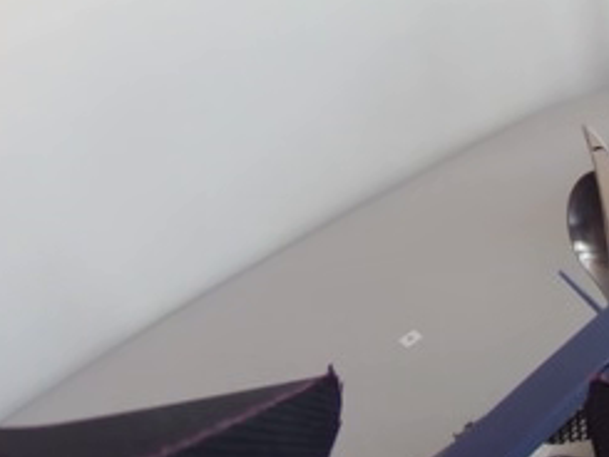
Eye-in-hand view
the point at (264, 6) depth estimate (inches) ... 24.9
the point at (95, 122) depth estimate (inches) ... 23.9
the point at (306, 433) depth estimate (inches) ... 3.4
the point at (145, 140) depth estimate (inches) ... 25.1
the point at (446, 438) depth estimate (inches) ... 15.5
